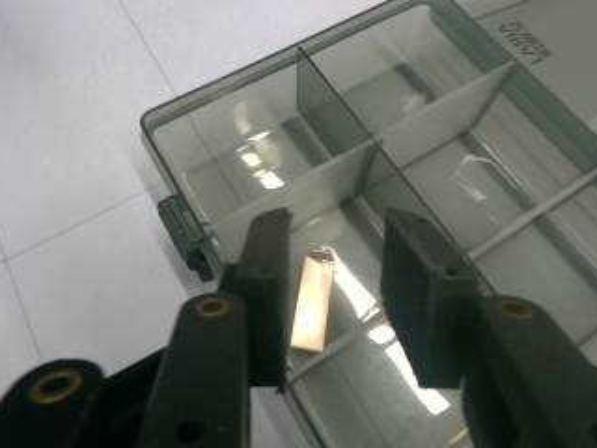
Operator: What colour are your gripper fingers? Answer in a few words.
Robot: Black or very dark grey
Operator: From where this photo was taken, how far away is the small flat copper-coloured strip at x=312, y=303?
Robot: It's about 14.9 cm away.
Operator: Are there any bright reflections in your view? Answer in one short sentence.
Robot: Yes, there are bright glare spots on the bottom of the compartmented box.
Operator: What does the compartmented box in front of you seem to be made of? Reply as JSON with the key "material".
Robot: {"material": "clear plastic"}
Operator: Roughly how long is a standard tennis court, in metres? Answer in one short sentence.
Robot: A standard tennis court is a little under 24 metres long.
